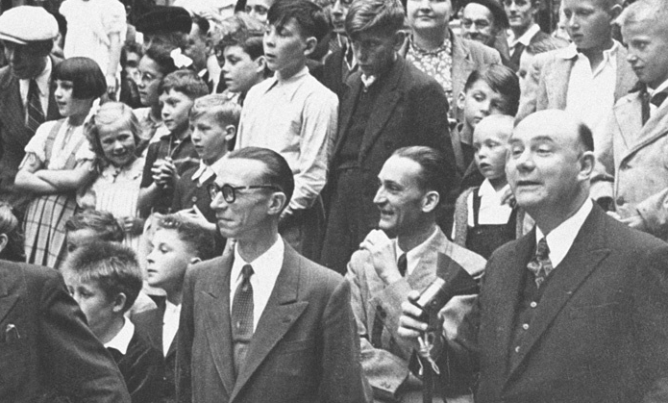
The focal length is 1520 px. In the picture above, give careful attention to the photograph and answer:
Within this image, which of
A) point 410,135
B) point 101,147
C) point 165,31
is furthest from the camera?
point 165,31

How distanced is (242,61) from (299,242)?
1.34 meters

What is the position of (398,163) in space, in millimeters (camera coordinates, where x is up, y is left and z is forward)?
(119, -204, 4847)

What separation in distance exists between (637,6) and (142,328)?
2.09 metres

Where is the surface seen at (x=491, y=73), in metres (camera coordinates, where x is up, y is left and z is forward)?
(0.51, -0.63, 6.11)

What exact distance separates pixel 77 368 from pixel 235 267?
57 cm

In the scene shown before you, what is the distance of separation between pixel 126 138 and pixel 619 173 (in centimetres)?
273

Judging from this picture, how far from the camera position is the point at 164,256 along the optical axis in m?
5.58

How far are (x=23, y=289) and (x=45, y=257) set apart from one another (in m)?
2.93

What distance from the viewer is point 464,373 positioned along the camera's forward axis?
445 centimetres

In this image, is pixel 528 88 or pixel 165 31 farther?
pixel 165 31

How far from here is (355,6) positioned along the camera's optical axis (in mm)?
6126

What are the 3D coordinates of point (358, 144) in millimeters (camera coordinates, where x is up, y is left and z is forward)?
(227, -100, 6118)

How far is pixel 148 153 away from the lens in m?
7.07

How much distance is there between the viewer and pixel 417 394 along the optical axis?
4.60 metres

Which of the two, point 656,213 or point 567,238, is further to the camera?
point 656,213

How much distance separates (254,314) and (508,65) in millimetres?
3859

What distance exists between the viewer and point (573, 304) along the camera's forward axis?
3960 millimetres

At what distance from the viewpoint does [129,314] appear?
18.8ft

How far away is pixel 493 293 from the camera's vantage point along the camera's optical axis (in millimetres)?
4109

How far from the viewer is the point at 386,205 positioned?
482 centimetres

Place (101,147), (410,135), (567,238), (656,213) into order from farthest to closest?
(101,147) > (410,135) > (656,213) > (567,238)

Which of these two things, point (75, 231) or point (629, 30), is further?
point (75, 231)
